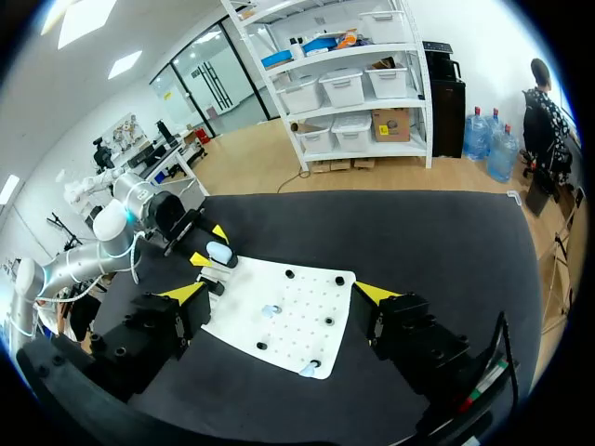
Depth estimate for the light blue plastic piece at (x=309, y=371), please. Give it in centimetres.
The camera depth at the light blue plastic piece at (x=309, y=371) is 18.9 cm.
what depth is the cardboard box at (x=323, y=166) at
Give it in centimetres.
The camera is separated from the cardboard box at (x=323, y=166) by 176.1 cm.
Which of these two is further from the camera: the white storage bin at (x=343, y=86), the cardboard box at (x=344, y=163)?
Of the white storage bin at (x=343, y=86) and the cardboard box at (x=344, y=163), the one with the larger depth is the cardboard box.
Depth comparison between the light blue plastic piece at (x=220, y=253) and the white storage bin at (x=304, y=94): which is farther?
Comparing the white storage bin at (x=304, y=94) and the light blue plastic piece at (x=220, y=253), the more distant object is the white storage bin.
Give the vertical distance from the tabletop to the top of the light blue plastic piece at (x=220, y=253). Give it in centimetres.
Measured up from the tabletop, the highest point of the light blue plastic piece at (x=220, y=253) is at 6.4 cm.
